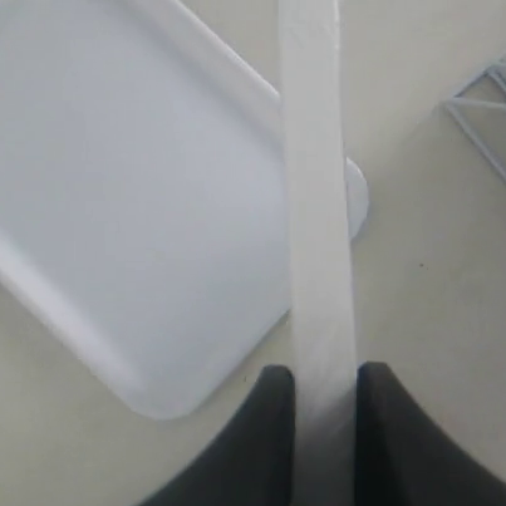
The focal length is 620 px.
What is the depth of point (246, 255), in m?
0.382
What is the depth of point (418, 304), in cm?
37.6
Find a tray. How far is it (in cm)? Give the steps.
Location: (101, 188)
Opposite edges: (10, 290), (238, 56)
Size in pixels = √((238 - 10)² + (290 - 56)²) = 327 px
Physical size ≈ 20.3 cm
Depth = focal length × physical size / size in pixels = 620 × 20.3 / 327 = 38.5 cm
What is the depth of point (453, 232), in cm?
37.8
